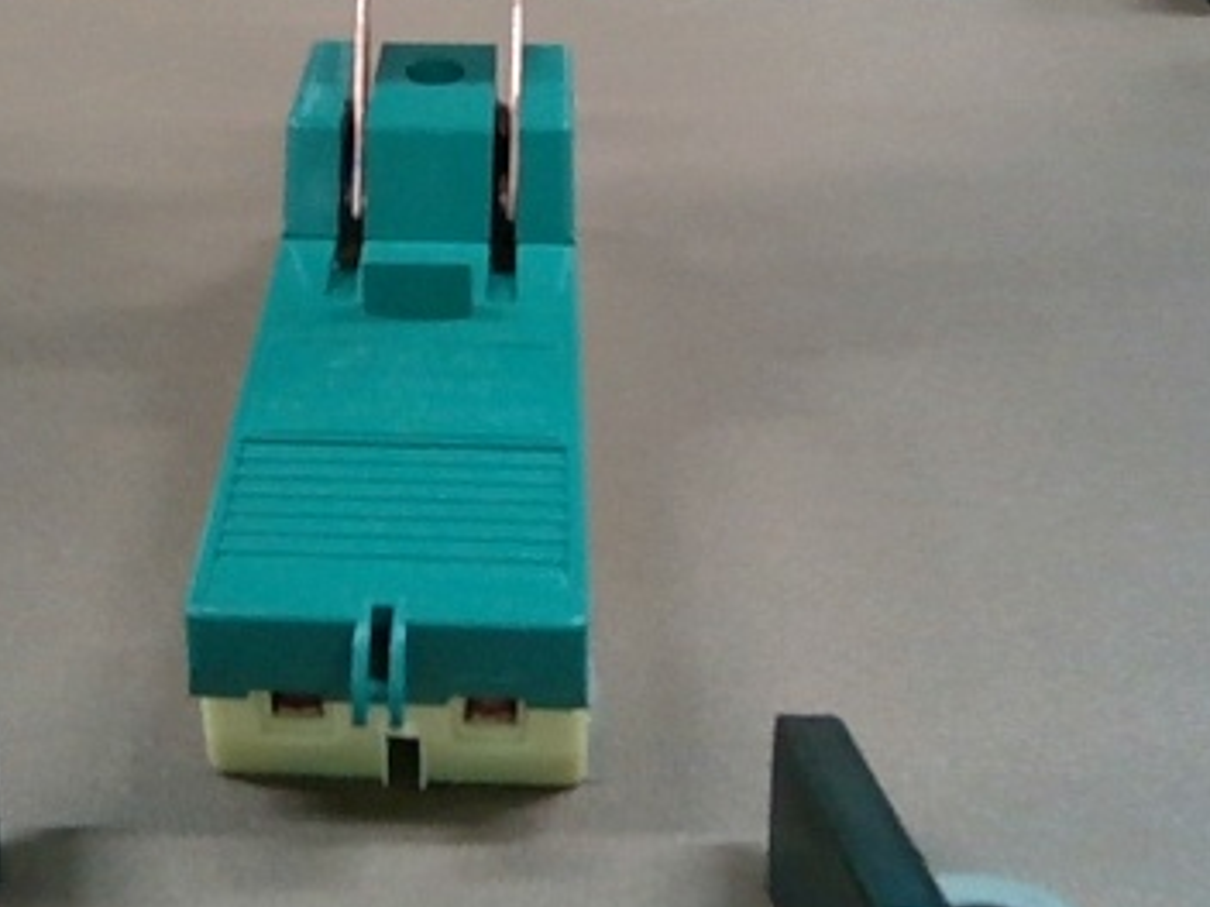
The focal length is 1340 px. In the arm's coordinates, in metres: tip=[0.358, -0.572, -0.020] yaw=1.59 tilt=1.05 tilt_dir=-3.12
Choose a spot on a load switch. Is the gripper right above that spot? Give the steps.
Load switch: at (390, 455)
Going straight down, the gripper lands at: (380, 796)
Error right in the image ≈ 0.002 m
Error up in the image ≈ 0.019 m
Image right, in the arm's axes = (cos(yaw), sin(yaw)) = (cos(1.59), sin(1.59)) = (-0.019, 1.000)
Image up, in the arm's axes = (-sin(yaw), cos(yaw)) = (-1.000, -0.019)
Move = error right * image right + error up * image up = 0.002 * (-0.019, 1.000) + 0.019 * (-1.000, -0.019) = (-0.019, 0.002) m
Goal = tip + move = (0.358, -0.572) + (-0.019, 0.002) = (0.339, -0.570) m
Length of the move = sqrt((-0.019)^2 + 0.002^2) = 0.019 m
Lined up (within 0.02 m)? 0.019 < 0.02, so yes
